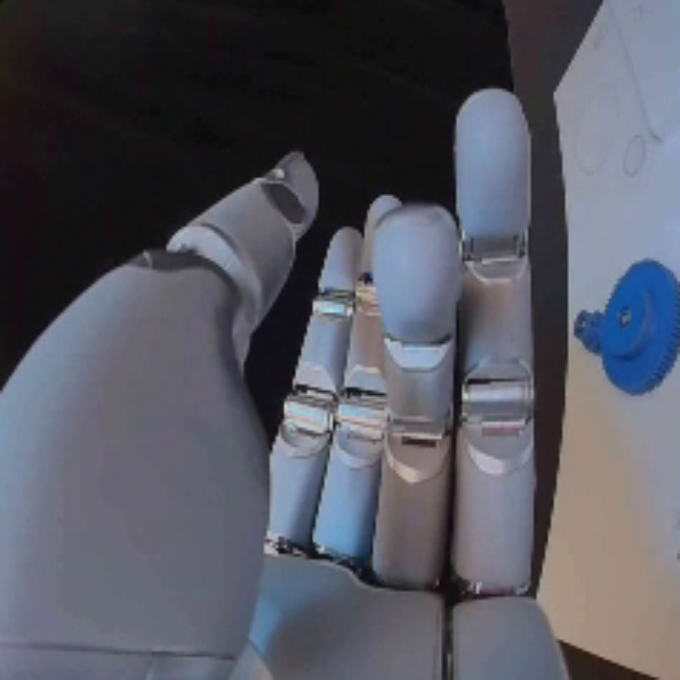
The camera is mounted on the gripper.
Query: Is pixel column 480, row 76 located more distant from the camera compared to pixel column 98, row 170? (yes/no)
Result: yes
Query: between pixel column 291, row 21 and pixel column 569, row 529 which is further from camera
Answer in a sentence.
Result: The more distant is pixel column 291, row 21.
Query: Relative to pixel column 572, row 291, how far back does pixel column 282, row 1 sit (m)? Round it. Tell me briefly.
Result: Around 0.59 m deeper.
